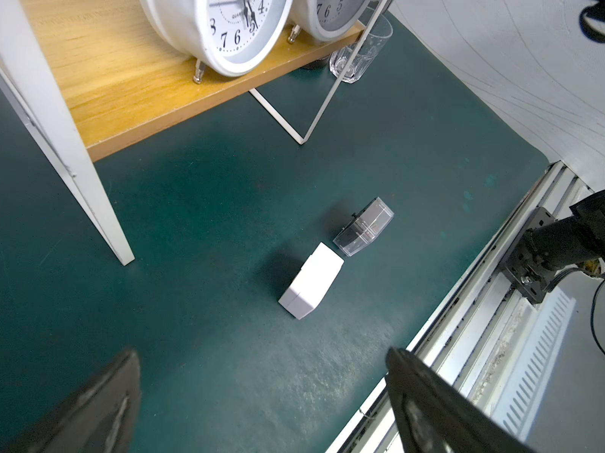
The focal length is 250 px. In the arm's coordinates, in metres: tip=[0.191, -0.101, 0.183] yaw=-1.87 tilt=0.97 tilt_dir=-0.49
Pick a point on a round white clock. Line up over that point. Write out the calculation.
Round white clock: at (228, 32)
Where the gripper would land: (220, 361)
Error right in the picture ≈ -0.026 m, after correcting for the viewing angle (in raw pixels, the point is right of the landing spot)
Error up in the picture ≈ 0.162 m
Picture right, in the arm's axes = (cos(yaw), sin(yaw)) = (cos(-1.87), sin(-1.87)) = (-0.295, -0.956)
Picture up, in the arm's axes = (-sin(yaw), cos(yaw)) = (0.956, -0.295)
Move = error right × picture right + error up × picture up = -0.026 × (-0.295, -0.956) + 0.162 × (0.956, -0.295) = (0.163, -0.023) m
Goal = tip + move = (0.191, -0.101) + (0.163, -0.023) = (0.354, -0.124) m
Length of the move = √(0.163² + (-0.023)²) = 0.165 m
Lined up before the move (within 0.02 m)? 0.165 ≥ 0.02, so no
